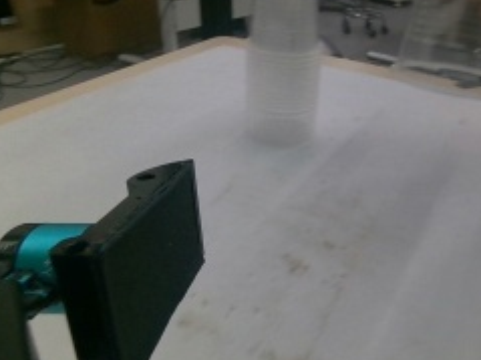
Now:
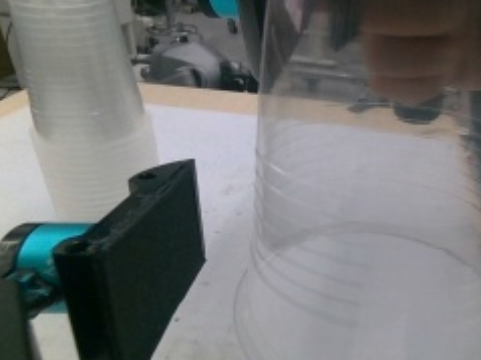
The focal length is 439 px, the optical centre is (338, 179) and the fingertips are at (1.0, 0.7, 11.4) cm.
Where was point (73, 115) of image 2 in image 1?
[279, 31]
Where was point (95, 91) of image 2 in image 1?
[294, 16]
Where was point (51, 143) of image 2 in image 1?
[260, 50]
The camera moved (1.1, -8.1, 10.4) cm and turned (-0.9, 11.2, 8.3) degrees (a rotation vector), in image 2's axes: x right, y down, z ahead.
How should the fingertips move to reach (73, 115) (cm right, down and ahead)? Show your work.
In image 1: (279, 31)
Lens distortion: small
Without the rotation = (279, 31) rotated by (0.9, -11.2, -8.3) degrees = (165, 32)
Shift in x = 165 − 73 = 92 px
Pixels from centre = 165 − 338 = -173 px
Depth = (focal length × move right − pixels from centre × move ahead) ÷ shift = (439 × 1.1 − (-173) × 10.4) ÷ 92 = (482.9 − (-1799.2)) ÷ 92 = 2282.1 ÷ 92 = 24.8 cm
Right of the camera = (x − centre x) × depth ÷ focal length = (73 − 338) × 24.8 ÷ 439 = -15.0 cm
Down from the camera = (y − centre y) × depth ÷ focal length = (115 − 179) × 24.8 ÷ 439 = -3.6 cm
From the fingertips = (right, down, depth) − fingertips = (-15.0, -3.6, 24.8) − (1.0, 0.7, 11.4) = (-16.0, -4.3, 13.4) cm
Between the fingers? no
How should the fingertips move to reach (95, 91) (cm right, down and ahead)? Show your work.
In image 1: (294, 16)
Lens distortion: small
Without the rotation = (294, 16) rotated by (0.9, -11.2, -8.3) degrees = (179, 15)
Shift in x = 179 − 95 = 84 px
Pixels from centre = 179 − 338 = -159 px
Depth = (focal length × move right − pixels from centre × move ahead) ÷ shift = (439 × 1.1 − (-159) × 10.4) ÷ 84 = (482.9 − (-1653.6)) ÷ 84 = 2136.5 ÷ 84 = 25.4 cm
Right of the camera = (x − centre x) × depth ÷ focal length = (95 − 338) × 25.4 ÷ 439 = -14.1 cm
Down from the camera = (y − centre y) × depth ÷ focal length = (91 − 179) × 25.4 ÷ 439 = -5.1 cm
From the fingertips = (right, down, depth) − fingertips = (-14.1, -5.1, 25.4) − (1.0, 0.7, 11.4) = (-15.1, -5.8, 14.0) cm
Between the fingers? no
